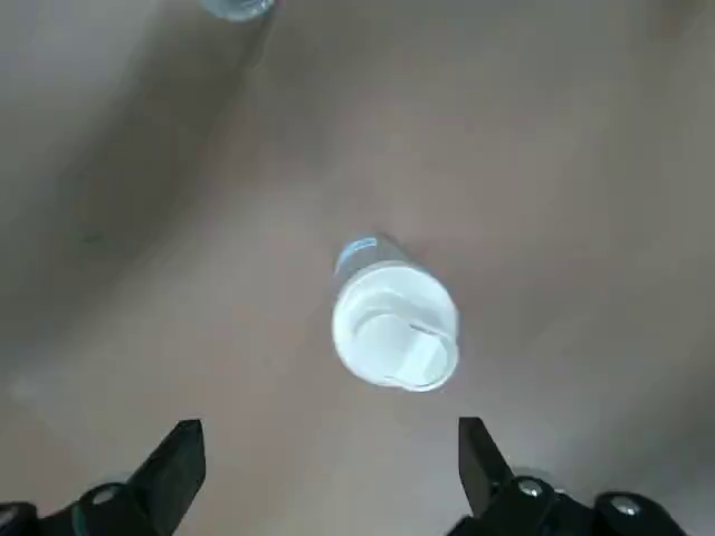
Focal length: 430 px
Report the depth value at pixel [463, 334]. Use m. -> 0.444
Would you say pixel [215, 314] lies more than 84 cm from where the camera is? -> nope
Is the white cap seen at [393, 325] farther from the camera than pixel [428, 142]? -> nope
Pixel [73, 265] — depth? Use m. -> 0.418
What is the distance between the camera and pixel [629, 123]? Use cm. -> 41.6
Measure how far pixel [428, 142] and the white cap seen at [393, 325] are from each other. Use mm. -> 271
